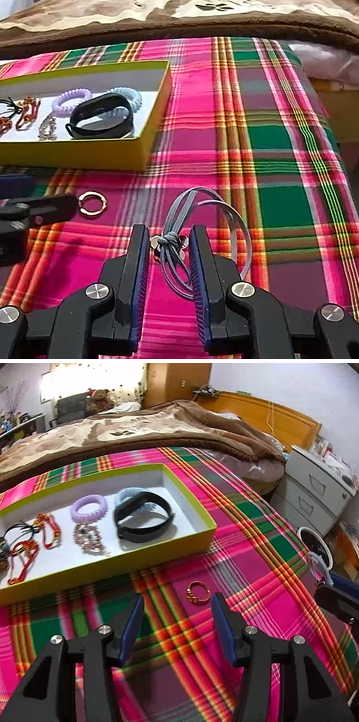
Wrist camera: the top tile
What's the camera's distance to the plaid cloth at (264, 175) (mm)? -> 223 millimetres.
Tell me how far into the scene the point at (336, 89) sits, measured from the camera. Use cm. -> Its depth is about 56 centimetres.
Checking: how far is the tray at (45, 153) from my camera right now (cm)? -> It's roughly 24 centimetres from the lens.
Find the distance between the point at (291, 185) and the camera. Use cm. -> 21 centimetres, roughly.
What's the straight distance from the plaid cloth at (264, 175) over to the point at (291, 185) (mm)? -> Looks like 23 millimetres.
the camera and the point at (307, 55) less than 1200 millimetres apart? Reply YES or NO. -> YES.
